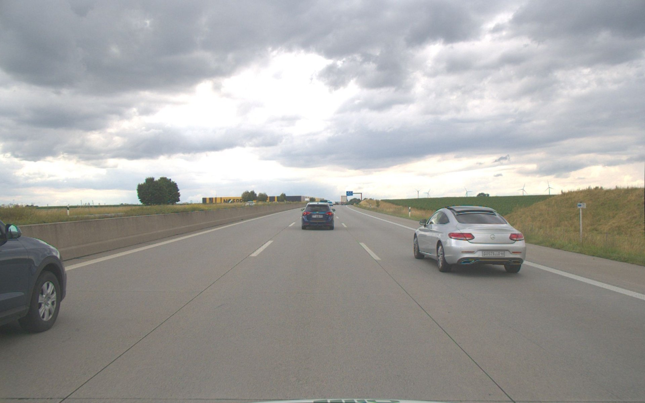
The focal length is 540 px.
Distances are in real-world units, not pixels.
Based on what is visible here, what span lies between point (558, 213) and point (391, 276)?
53232mm

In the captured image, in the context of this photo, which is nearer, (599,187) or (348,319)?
(348,319)

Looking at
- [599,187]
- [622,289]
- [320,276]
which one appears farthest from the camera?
[599,187]

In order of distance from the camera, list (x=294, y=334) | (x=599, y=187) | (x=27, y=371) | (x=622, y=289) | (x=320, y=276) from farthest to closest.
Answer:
(x=599, y=187)
(x=320, y=276)
(x=622, y=289)
(x=294, y=334)
(x=27, y=371)

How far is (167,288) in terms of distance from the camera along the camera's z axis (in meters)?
9.37

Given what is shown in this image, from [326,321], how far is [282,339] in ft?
3.42

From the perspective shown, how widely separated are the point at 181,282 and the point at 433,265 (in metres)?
6.22

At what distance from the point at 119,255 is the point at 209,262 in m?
3.21

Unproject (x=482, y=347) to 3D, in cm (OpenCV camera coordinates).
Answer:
(165, 152, 580)

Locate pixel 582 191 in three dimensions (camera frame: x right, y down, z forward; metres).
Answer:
(29.18, -0.68, 62.30)

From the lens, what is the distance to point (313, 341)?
5.90 meters

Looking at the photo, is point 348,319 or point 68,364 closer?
point 68,364

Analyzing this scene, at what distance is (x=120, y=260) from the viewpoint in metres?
13.6

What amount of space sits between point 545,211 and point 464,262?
5666cm

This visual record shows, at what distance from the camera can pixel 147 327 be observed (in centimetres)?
655

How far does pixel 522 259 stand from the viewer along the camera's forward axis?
33.0 ft

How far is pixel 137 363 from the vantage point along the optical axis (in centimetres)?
516

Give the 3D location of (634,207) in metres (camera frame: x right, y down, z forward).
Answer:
(26.86, 0.79, 47.57)

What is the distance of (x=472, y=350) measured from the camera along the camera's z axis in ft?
18.6

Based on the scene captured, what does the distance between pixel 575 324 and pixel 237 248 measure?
1199 centimetres

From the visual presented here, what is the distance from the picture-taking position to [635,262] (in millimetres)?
14232

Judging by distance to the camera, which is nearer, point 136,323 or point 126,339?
point 126,339

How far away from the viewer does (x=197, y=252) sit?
15.8 meters
